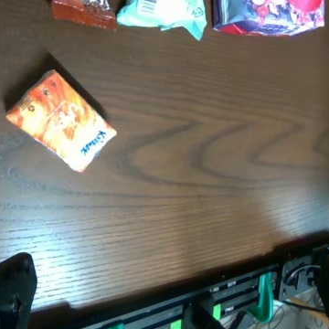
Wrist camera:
Prompt: What's the depth to the small orange cardboard box located at (x=60, y=119)?
Response: The small orange cardboard box located at (x=60, y=119) has a depth from the camera of 0.237 metres.

Prompt: Could a parallel gripper set to 0.07 metres close around the small orange cardboard box located at (x=60, y=119)? True or false?
Response: true

Prompt: Longest side of the small orange cardboard box located at (x=60, y=119) — how long?
Response: Measured along its longest side, the small orange cardboard box located at (x=60, y=119) is about 0.073 metres.

